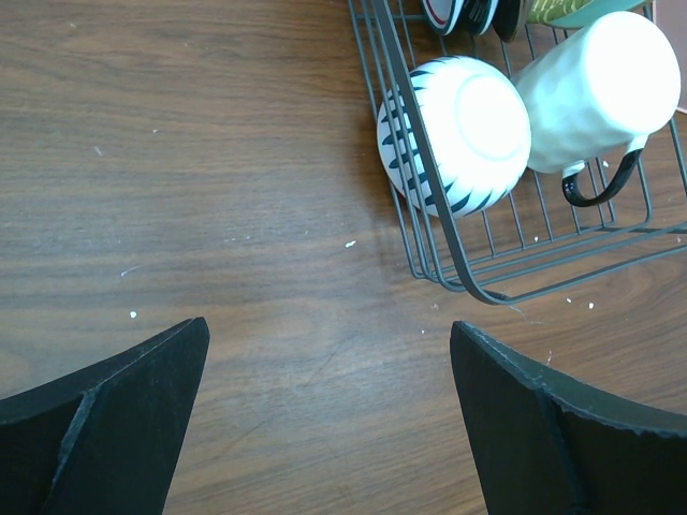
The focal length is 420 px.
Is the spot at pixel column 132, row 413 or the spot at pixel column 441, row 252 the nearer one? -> Closer: the spot at pixel column 132, row 413
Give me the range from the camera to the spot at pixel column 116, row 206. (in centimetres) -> Somewhere near 25.7 centimeters.
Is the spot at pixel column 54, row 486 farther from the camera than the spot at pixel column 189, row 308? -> no
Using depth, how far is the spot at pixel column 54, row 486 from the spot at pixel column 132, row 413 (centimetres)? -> 2.6 centimeters
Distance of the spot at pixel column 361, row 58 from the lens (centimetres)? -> The depth is 31.9 centimeters.
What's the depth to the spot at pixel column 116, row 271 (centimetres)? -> Around 25.5 centimeters.
